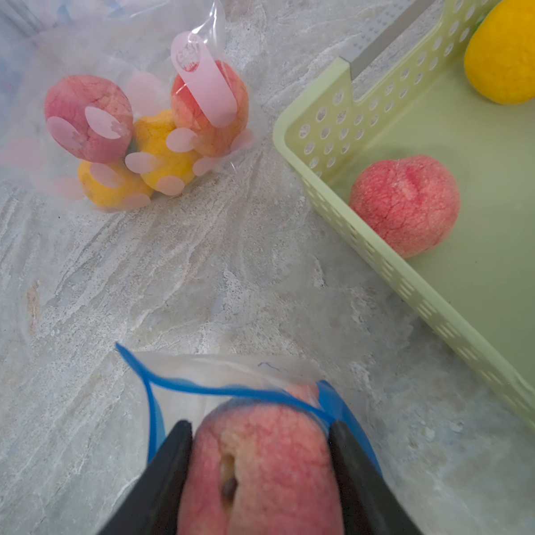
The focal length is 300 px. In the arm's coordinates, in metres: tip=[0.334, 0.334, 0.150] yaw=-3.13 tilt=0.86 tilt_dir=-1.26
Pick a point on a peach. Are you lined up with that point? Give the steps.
Peach: pixel (261, 477)
Going straight down, the gripper lands at: (265, 438)
Offset right in the picture ≈ 0.004 m
Offset up in the picture ≈ -0.007 m
Picture right, in the arm's axes = (cos(yaw), sin(yaw)) = (cos(-3.13), sin(-3.13)) = (-1.000, -0.012)
Picture up, in the arm's axes = (-sin(yaw), cos(yaw)) = (0.012, -1.000)
Move = offset right × picture right + offset up × picture up = 0.004 × (-1.000, -0.012) + (-0.007) × (0.012, -1.000) = (-0.004, 0.007) m
Target = tip + move = (0.334, 0.334) + (-0.004, 0.007) = (0.330, 0.341) m
Length of the move = √((-0.004)² + 0.007²) = 0.008 m
Lined up (within 0.02 m)? 0.008 < 0.02, so yes
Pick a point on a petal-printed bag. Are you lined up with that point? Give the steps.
Petal-printed bag: pixel (141, 138)
Going straight down, the gripper lands at: (265, 438)
Offset right in the picture ≈ -0.113 m
Offset up in the picture ≈ 0.176 m
Picture right, in the arm's axes = (cos(yaw), sin(yaw)) = (cos(-3.13), sin(-3.13)) = (-1.000, -0.012)
Picture up, in the arm's axes = (-sin(yaw), cos(yaw)) = (0.012, -1.000)
Move = offset right × picture right + offset up × picture up = -0.113 × (-1.000, -0.012) + 0.176 × (0.012, -1.000) = (0.115, -0.175) m
Target = tip + move = (0.334, 0.334) + (0.115, -0.175) = (0.449, 0.159) m
Length of the move = √(0.115² + (-0.175)²) = 0.209 m
Lined up (within 0.02 m)? 0.209 ≥ 0.02, so no
